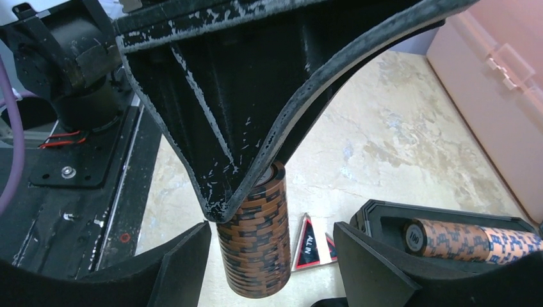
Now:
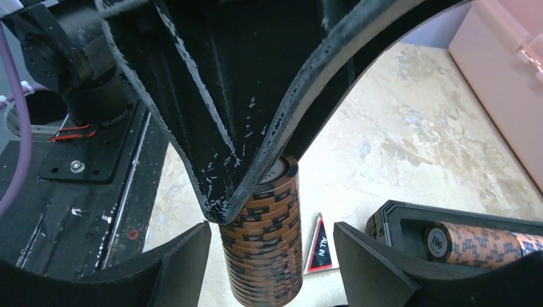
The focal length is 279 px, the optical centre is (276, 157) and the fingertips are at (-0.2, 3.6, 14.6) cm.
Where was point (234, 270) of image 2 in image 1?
[231, 263]
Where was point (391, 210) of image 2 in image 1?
[372, 209]
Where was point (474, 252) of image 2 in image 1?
[447, 245]
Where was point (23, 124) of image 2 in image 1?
[16, 130]
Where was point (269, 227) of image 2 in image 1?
[261, 224]
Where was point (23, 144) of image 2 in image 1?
[16, 149]
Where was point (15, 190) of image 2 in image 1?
[8, 196]
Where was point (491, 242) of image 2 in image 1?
[462, 236]
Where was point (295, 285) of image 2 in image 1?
[284, 275]
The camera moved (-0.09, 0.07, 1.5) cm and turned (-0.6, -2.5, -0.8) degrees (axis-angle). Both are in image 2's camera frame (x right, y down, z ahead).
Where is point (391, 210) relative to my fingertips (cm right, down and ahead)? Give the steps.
Match in image 1: (372, 209)
Lens distortion: small
Corrected for the turn = (372, 209) rotated by (0.6, 2.5, 0.8) degrees = (385, 208)
Disparity in x = 385 - 391 = -6 px, too small to triangulate
Depth: about 27.4 cm
Right of the camera = (x - centre x) * depth / focal length = (391 - 276) * 27.4 / 279 = 11.3 cm
Down from the camera = (y - centre y) * depth / focal length = (210 - 157) * 27.4 / 279 = 5.2 cm
Offset = (right, down, depth) - fingertips = (11.3, 5.2, 27.4) - (-0.2, 3.6, 14.6) = (11.5, 1.6, 12.8) cm
Would the fingertips close on that exact spot? no
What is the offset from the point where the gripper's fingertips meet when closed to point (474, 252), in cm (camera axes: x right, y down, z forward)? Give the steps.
Match in image 1: (447, 245)
Lens distortion: small
Corrected for the turn = (447, 245) rotated by (0.6, 2.5, 0.8) degrees = (462, 247)
Disparity in x = 462 - 474 = -12 px
Pixels from centre = 462 - 276 = 186 px
Depth = (focal length * move right - pixels from centre * move ahead) / disparity = (279 * (-0.09) - 186 * 1.5) / (-12) = (-25.11 - 279) / (-12) = -304.11 / (-12) = 25.3 cm
Right of the camera: about 18.2 cm
Down from the camera: about 8.8 cm
Offset = (right, down, depth) - fingertips = (18.2, 8.8, 25.3) - (-0.2, 3.6, 14.6) = (18.4, 5.2, 10.7) cm
Would the fingertips close on that exact spot? no
